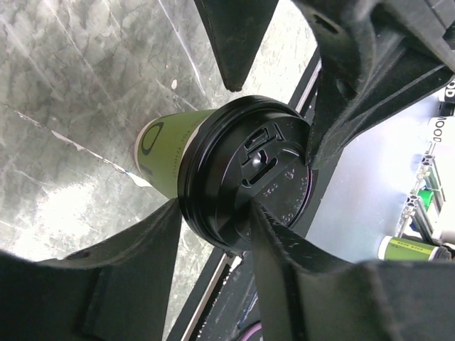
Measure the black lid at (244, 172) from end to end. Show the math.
Physical size ~ 7.9 cm
Endpoints: (244, 97), (244, 249)
Size in the image = 249 - 97 = 152 px
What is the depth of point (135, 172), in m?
0.232
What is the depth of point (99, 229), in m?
0.221
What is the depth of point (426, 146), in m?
0.719
